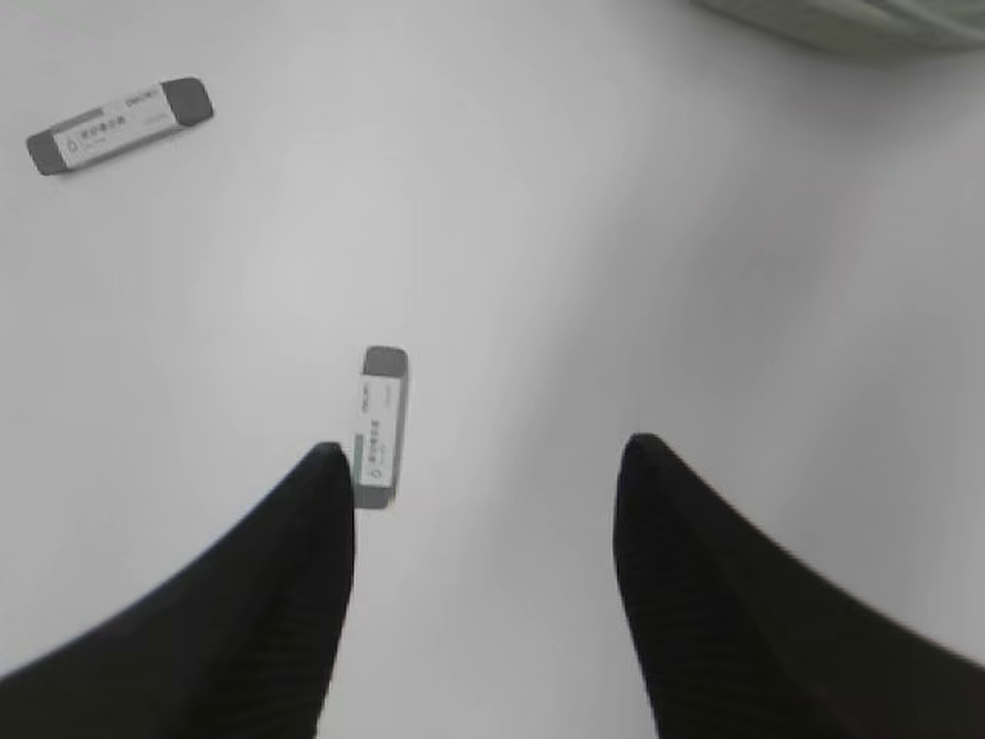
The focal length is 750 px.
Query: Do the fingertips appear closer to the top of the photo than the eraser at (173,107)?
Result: No.
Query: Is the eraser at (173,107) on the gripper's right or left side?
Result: Left.
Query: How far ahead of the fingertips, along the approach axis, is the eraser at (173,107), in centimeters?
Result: 17.8 centimeters.
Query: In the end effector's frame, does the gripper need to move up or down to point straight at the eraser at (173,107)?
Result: Up.
